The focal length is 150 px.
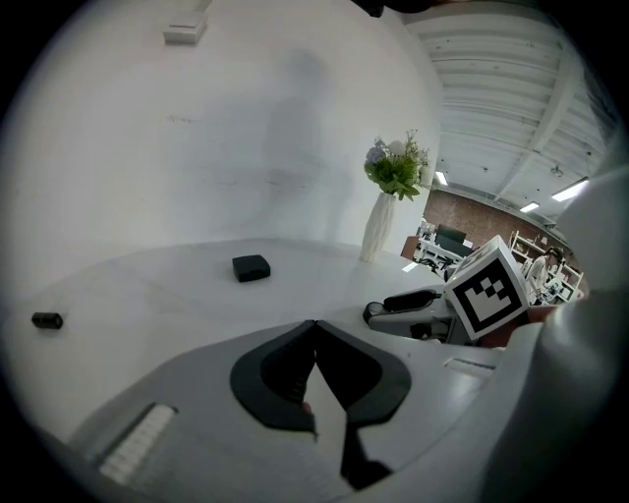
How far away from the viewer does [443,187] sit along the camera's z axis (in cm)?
444.8

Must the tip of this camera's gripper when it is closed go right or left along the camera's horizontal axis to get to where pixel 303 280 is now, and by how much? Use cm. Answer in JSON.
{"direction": "left", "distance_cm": 3.0}

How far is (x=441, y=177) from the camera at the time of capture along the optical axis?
3715mm

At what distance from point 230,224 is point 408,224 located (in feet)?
4.465

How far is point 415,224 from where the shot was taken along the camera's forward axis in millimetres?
1319

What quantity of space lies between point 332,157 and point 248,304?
1.728 ft

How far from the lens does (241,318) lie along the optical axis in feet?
0.602

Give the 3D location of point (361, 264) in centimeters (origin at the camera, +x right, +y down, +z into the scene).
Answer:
(13.8, 4.3, 42.1)

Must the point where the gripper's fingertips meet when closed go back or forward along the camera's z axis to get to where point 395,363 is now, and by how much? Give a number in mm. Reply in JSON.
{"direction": "back", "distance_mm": 58}

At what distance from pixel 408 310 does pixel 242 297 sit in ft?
0.810

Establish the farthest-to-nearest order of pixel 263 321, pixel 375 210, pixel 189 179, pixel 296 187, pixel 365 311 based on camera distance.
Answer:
pixel 296 187 > pixel 375 210 > pixel 189 179 > pixel 365 311 > pixel 263 321

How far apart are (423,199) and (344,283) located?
148.3 centimetres

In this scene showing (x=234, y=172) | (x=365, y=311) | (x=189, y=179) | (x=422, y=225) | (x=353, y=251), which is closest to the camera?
(x=365, y=311)

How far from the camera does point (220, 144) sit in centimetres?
28.1

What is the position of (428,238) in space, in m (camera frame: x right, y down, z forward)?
(2.738, -0.287, 3.039)

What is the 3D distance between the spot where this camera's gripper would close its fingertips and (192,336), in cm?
16.9

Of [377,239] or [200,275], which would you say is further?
[377,239]

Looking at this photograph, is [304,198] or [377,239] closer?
[377,239]

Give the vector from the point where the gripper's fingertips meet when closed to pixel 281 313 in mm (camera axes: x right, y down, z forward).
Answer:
(-57, 43, 99)

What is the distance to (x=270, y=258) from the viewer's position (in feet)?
1.160

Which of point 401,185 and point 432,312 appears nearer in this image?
point 432,312

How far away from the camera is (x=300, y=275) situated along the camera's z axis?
0.313 metres

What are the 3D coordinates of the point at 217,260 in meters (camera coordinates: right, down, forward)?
(-0.214, 0.024, 0.295)

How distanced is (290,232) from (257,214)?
0.435 ft

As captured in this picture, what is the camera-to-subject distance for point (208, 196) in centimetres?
31.7

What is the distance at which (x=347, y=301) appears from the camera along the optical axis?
26.4 centimetres

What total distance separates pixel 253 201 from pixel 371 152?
34.6 centimetres
